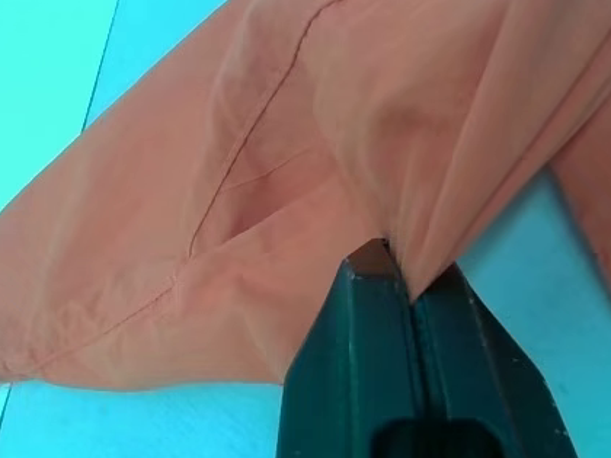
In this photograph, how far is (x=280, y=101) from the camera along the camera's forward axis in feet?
0.432

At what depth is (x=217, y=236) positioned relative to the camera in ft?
0.468

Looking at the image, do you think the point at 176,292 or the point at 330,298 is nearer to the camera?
the point at 330,298

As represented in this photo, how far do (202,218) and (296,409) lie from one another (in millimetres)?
87

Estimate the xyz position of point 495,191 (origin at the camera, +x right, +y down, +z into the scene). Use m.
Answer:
(0.024, -0.005, 0.071)

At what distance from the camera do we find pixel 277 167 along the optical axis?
0.451 ft

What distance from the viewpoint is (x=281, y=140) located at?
0.443 feet

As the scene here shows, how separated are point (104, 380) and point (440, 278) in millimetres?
127

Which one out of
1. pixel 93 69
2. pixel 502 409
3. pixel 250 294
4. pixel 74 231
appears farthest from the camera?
pixel 93 69

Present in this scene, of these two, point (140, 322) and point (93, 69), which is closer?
point (140, 322)

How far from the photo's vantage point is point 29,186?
198mm

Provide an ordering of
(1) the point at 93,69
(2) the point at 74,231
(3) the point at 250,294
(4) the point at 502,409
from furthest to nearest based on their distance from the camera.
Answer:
(1) the point at 93,69
(2) the point at 74,231
(3) the point at 250,294
(4) the point at 502,409

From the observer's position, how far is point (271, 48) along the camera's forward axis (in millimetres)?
128

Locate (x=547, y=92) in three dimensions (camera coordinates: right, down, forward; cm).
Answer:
(2.9, -1.7, 6.9)

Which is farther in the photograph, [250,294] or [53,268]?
[53,268]

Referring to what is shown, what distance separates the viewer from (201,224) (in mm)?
146

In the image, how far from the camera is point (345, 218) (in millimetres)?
117

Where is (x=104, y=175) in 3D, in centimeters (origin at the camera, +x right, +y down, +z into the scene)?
(-6.0, -1.6, 17.6)

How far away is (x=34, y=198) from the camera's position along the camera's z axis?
19.3 centimetres

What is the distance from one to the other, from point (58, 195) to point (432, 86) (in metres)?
0.141

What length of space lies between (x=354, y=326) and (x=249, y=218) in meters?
0.074
